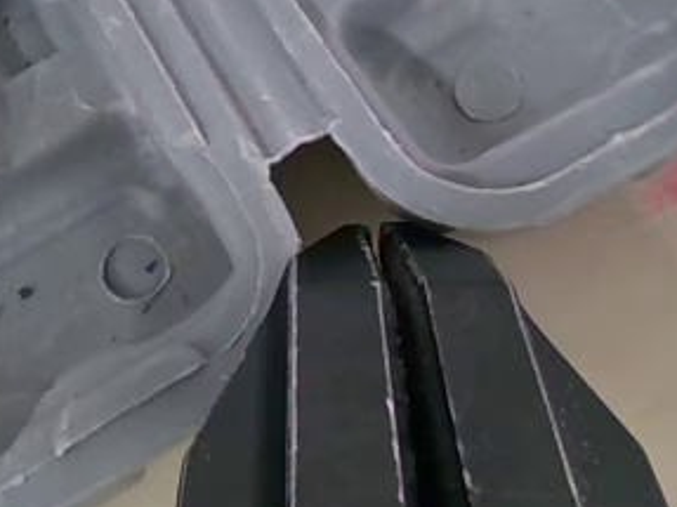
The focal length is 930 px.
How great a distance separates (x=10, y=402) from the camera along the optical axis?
0.104 metres

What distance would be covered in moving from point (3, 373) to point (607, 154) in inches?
2.75

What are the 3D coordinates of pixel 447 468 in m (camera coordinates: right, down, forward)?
(0.007, 0.015, 0.064)

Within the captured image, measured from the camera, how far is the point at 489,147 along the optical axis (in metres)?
0.098

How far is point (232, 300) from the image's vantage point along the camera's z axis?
8.8cm

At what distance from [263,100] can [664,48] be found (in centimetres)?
4.4

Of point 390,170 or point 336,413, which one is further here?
point 390,170

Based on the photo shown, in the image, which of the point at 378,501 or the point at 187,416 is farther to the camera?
the point at 187,416

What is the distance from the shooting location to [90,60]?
4.16 inches

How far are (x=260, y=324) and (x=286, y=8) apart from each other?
3.5 cm

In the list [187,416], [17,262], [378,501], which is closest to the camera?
[378,501]

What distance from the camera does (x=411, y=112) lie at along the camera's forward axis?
0.098 metres

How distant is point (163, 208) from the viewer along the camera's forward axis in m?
0.109

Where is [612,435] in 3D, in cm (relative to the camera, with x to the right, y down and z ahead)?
(1.9, 1.3, 6.8)

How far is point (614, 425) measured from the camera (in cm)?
6.9

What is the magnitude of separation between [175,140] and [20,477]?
3.5 cm

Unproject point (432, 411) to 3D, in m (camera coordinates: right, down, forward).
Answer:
(0.007, 0.012, 0.070)

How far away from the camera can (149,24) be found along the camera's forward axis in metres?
0.097

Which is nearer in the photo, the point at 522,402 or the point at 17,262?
the point at 522,402

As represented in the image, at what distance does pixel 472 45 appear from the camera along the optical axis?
0.104m

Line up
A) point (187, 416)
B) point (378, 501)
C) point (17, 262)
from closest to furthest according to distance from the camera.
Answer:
point (378, 501), point (187, 416), point (17, 262)
